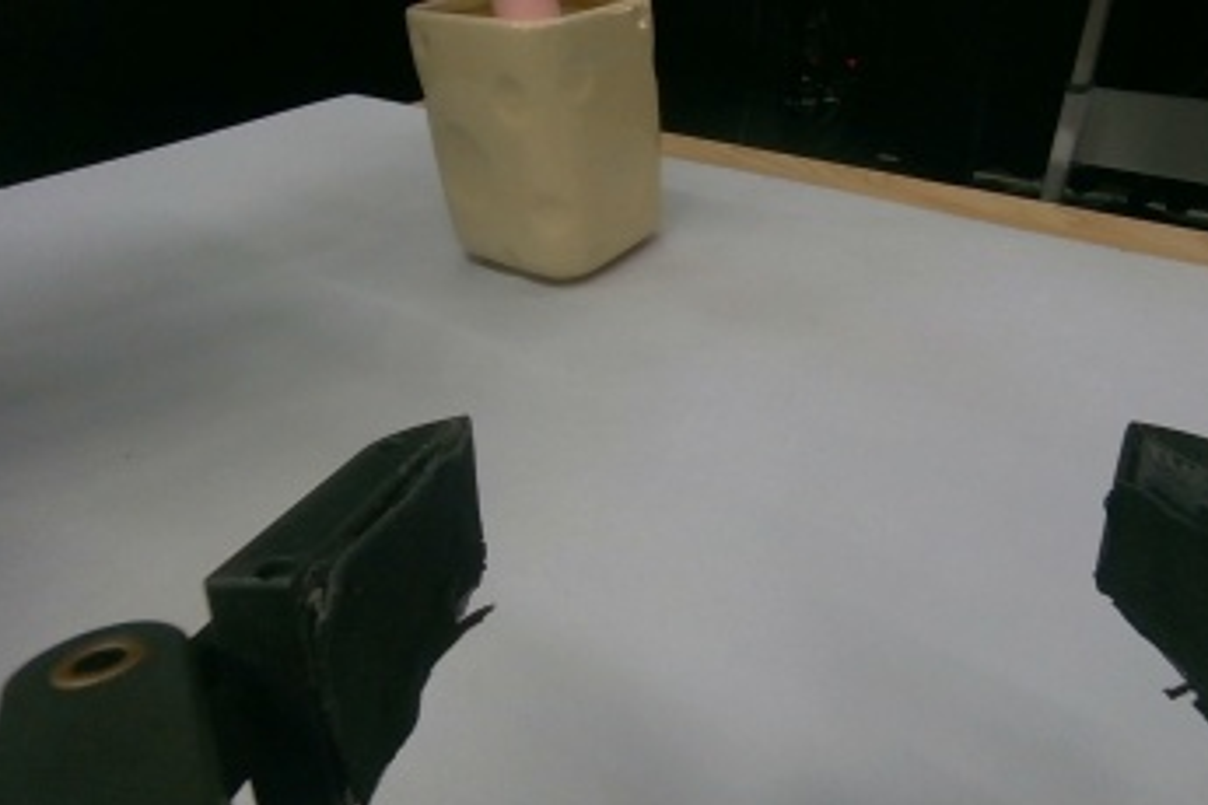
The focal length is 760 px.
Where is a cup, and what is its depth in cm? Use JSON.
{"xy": [540, 145], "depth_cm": 30.5}
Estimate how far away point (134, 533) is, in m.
0.228
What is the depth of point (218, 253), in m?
0.386
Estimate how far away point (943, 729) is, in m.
0.173
